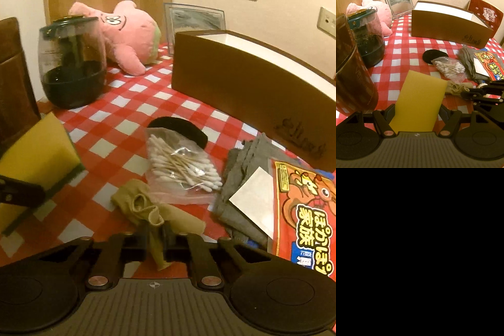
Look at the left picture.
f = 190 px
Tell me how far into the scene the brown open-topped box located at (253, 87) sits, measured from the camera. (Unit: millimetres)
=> 257
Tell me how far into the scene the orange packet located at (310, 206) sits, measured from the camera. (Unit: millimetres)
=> 152
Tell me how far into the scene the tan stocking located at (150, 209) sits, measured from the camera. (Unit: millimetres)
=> 148
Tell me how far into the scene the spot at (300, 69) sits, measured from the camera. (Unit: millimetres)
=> 346
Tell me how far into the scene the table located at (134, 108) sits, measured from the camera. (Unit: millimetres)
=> 306
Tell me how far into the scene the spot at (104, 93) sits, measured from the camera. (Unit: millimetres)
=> 338
